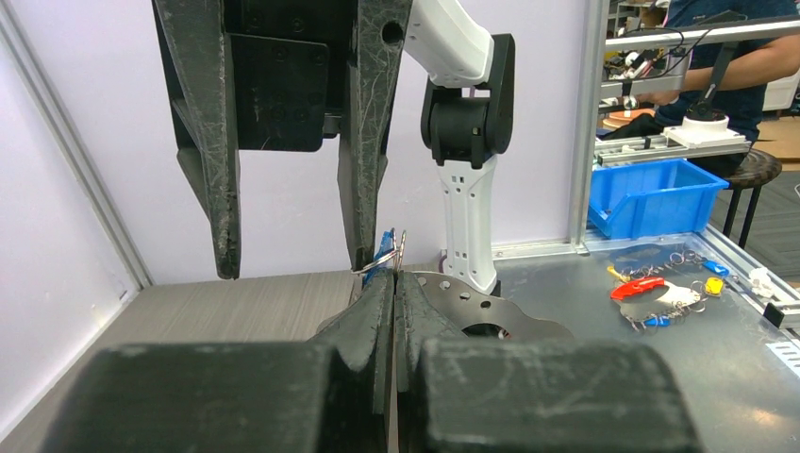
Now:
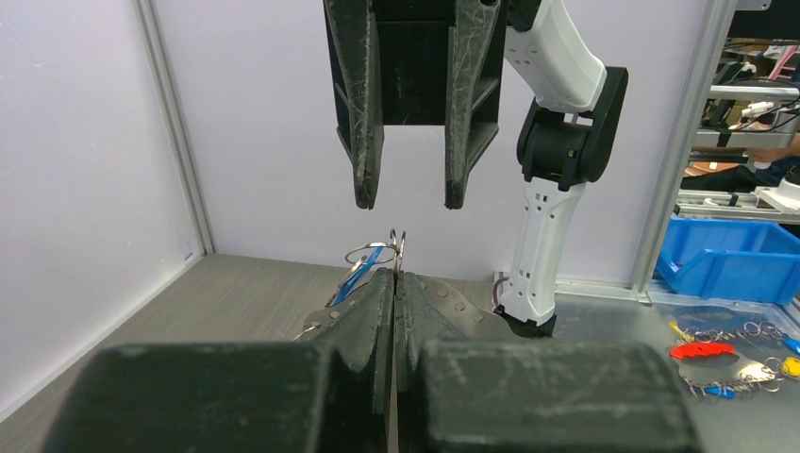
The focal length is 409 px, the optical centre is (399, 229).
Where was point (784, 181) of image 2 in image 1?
[686, 119]
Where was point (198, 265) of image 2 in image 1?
[135, 302]
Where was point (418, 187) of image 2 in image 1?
hidden
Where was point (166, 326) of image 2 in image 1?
hidden
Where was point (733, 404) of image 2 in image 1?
[670, 330]
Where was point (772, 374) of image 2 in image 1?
[697, 296]
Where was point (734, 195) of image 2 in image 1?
[647, 139]
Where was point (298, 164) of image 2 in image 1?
hidden
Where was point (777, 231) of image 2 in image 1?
[685, 166]
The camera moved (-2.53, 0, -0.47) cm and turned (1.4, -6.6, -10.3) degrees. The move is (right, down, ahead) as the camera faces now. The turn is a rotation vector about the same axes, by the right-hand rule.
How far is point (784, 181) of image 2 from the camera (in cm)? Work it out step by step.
Same point in image 1: (686, 119)
Lens distortion: small
Corrected for the turn = (686, 119) rotated by (-1.4, 6.6, 10.3) degrees = (777, 182)
Shift in x = 777 - 784 = -7 px, too small to triangulate
Depth ≈ 115.5 cm
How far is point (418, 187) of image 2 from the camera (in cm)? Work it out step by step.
Same point in image 1: hidden, so can't triangulate
Depth ≈ 86.4 cm
